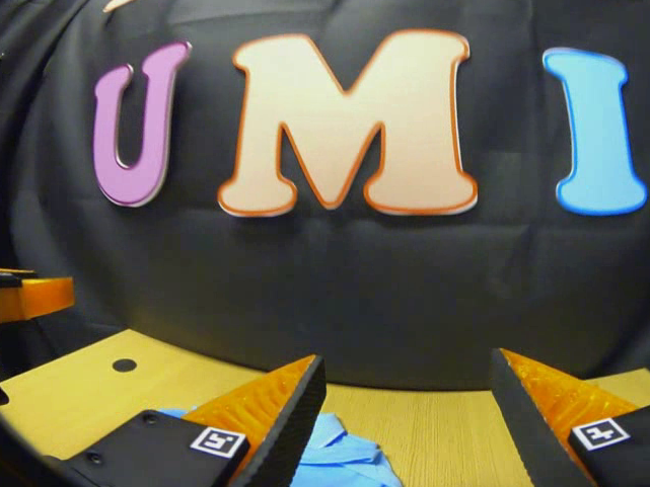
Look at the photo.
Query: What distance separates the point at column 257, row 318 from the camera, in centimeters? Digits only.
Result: 51.0
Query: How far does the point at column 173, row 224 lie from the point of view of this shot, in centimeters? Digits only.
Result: 51.5
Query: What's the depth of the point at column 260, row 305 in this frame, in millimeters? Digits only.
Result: 500
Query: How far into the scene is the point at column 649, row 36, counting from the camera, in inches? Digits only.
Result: 9.6
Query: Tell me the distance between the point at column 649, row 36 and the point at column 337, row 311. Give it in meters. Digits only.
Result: 0.834
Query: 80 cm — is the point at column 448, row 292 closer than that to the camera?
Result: yes
